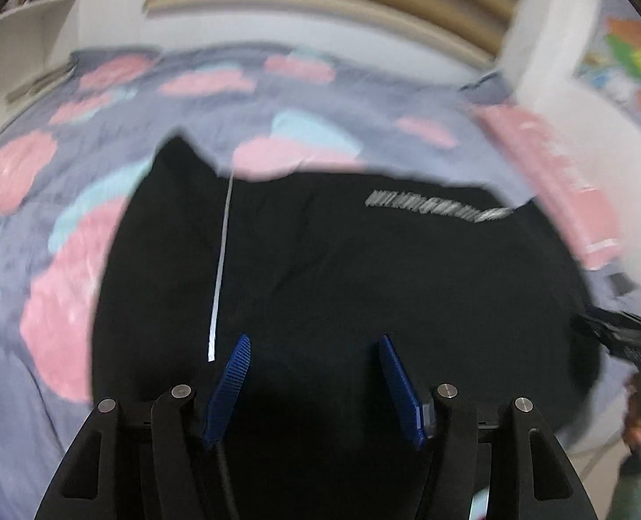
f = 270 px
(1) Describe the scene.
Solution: A black garment with a pale stripe and a line of light markings lies on a bed with a patterned cover. A gripper with two blue-tipped fingers is in the foreground, and part of another dark device shows at the right edge.
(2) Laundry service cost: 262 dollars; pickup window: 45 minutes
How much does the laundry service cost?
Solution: The laundry service costs 262 dollars.
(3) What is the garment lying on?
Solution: A bed with a patterned cover
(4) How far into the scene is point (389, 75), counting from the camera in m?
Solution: 0.81 m
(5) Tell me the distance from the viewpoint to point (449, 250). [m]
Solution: 0.19 m
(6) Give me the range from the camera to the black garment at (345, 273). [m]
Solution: 0.16 m
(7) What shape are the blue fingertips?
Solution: Narrow, tapered wedges
